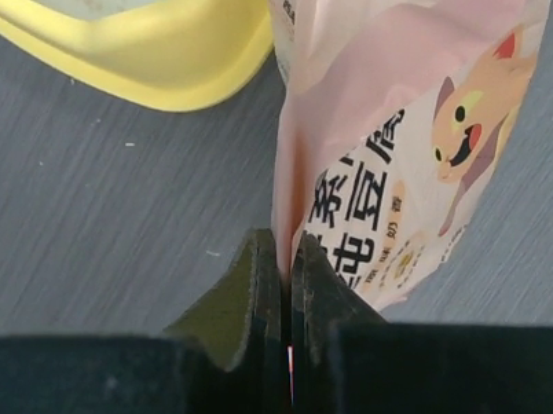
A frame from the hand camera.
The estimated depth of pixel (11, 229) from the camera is forty-eight centimetres.
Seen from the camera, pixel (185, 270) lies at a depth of forty-five centimetres.
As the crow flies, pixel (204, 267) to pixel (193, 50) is twenty centimetres.
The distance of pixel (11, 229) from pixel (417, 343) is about fifty centimetres.
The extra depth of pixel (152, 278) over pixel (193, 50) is sixteen centimetres.
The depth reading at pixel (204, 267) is forty-four centimetres.
